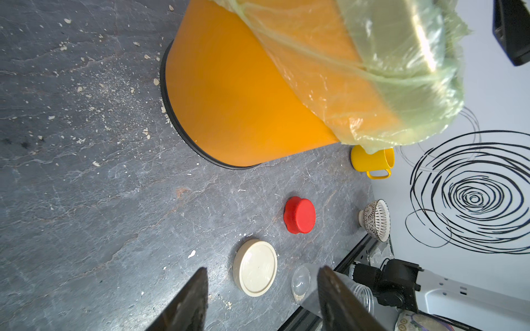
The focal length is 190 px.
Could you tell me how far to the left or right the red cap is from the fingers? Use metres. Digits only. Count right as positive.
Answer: 0.075
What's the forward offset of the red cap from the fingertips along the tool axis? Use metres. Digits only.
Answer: 0.226
